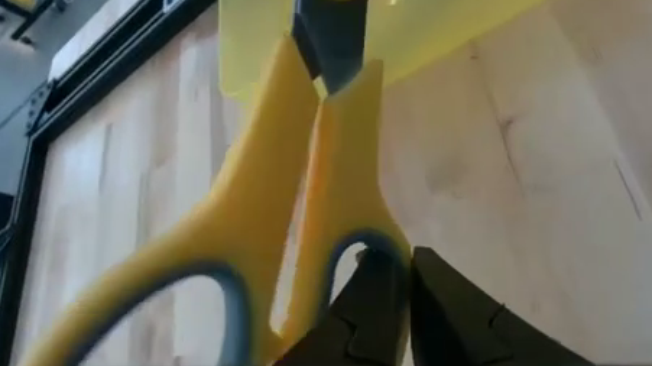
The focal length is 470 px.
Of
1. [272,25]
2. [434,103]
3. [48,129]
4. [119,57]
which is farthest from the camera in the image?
[48,129]

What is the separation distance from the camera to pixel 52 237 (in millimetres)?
545

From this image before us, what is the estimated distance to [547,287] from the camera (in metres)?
0.19

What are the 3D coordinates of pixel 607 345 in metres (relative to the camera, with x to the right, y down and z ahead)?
(0.109, 0.063, 0.173)

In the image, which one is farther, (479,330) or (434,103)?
(434,103)

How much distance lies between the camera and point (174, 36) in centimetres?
50.9

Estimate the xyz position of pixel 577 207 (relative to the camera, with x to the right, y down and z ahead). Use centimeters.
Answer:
(10.9, 1.1, 19.6)

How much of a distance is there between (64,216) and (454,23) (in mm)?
486

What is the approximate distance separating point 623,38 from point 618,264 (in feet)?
0.34

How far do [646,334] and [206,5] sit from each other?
453 mm

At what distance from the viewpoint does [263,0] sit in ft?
1.07

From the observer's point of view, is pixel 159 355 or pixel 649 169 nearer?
pixel 649 169

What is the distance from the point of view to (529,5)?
237 millimetres

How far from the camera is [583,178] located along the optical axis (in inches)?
7.80

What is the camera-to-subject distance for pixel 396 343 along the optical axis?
67 mm

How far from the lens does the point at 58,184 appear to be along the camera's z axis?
583 millimetres

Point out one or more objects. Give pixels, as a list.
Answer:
- yellow-handled scissors [279,196]

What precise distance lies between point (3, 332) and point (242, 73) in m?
0.42
